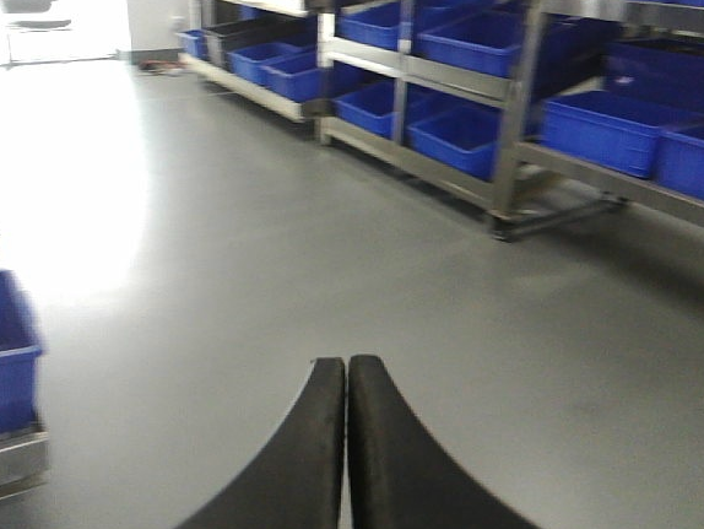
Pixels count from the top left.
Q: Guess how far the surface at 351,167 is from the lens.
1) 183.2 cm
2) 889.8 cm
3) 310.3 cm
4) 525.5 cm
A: 3) 310.3 cm
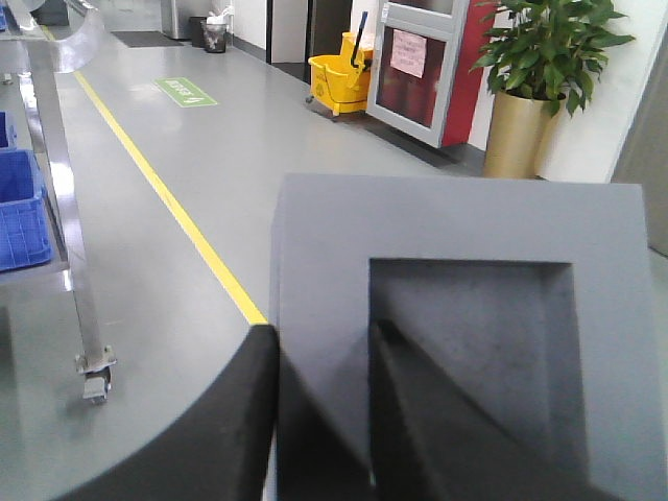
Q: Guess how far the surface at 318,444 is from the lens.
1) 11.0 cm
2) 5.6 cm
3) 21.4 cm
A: 1) 11.0 cm
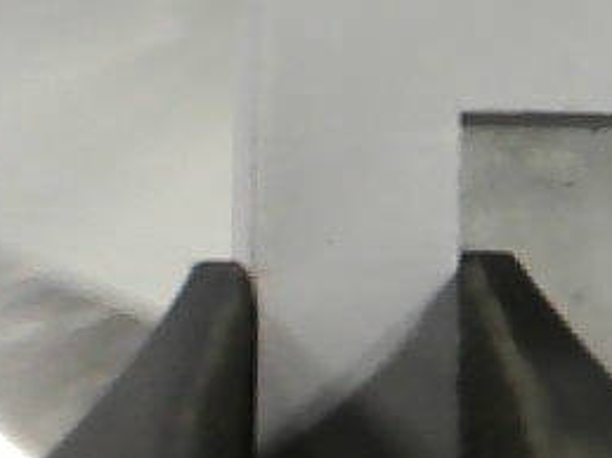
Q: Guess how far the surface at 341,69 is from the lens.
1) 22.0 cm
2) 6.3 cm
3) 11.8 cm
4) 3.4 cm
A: 3) 11.8 cm
